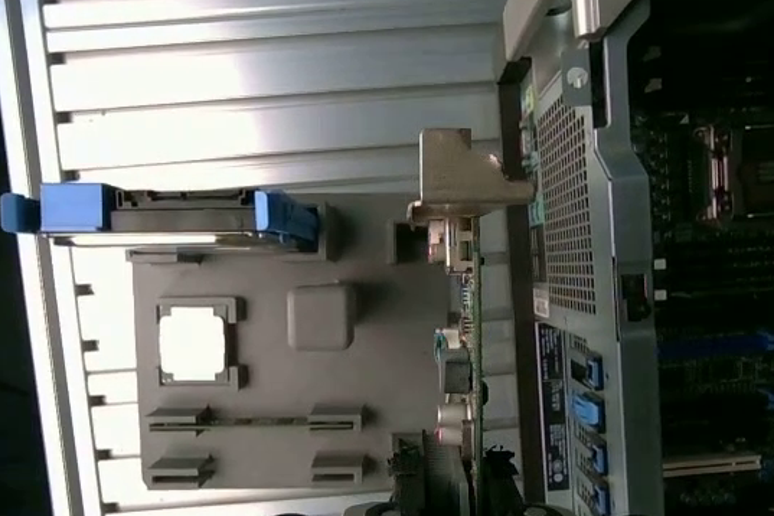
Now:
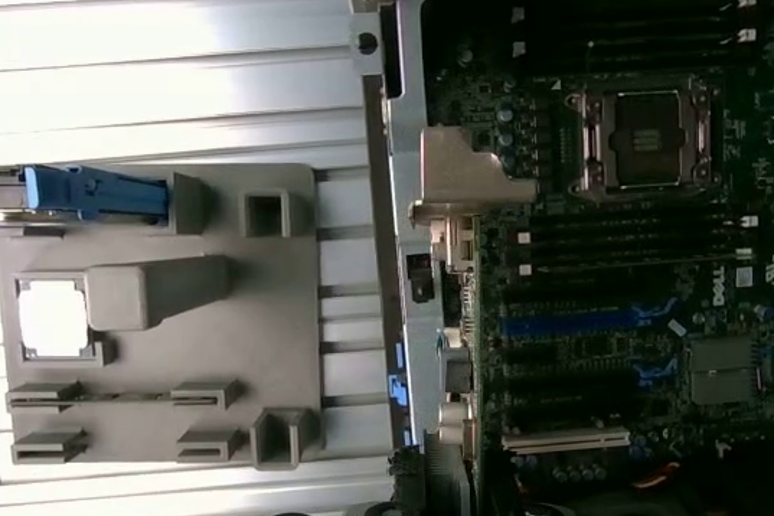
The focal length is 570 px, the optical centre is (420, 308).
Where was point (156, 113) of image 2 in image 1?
[294, 144]
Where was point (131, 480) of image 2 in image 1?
[254, 507]
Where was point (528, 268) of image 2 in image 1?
[663, 294]
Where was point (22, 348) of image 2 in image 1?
[159, 372]
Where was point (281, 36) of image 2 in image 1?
[418, 73]
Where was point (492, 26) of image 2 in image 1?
hidden
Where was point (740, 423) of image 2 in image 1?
out of view
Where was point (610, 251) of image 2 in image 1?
[736, 277]
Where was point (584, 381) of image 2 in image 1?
[711, 405]
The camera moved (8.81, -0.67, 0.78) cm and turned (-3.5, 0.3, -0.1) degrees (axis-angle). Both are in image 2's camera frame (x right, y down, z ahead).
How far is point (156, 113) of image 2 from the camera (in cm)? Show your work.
Same point in image 1: (294, 144)
Lens distortion: small
Corrected for the turn = (294, 144) rotated by (3.5, -0.3, 0.1) degrees = (289, 105)
Disparity in x = 289 - 156 = 133 px
Pixels from centre = 289 - 420 = -131 px
Depth = (focal length * move right - pixels from centre * move ahead) / disparity = (570 * 8.81 - (-131) * 0.78) / 133 = (5021.7 - (-102.18)) / 133 = 5123.88 / 133 = 38.5 cm
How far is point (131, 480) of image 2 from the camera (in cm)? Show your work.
Same point in image 1: (254, 507)
Lens distortion: small
Corrected for the turn = (254, 507) rotated by (3.5, -0.3, 0.1) degrees = (254, 469)
Disparity in x = 254 - 131 = 123 px
Pixels from centre = 254 - 420 = -166 px
Depth = (focal length * move right - pixels from centre * move ahead) / disparity = (570 * 8.81 - (-166) * 0.78) / 123 = (5021.7 - (-129.48)) / 123 = 5151.18 / 123 = 41.9 cm
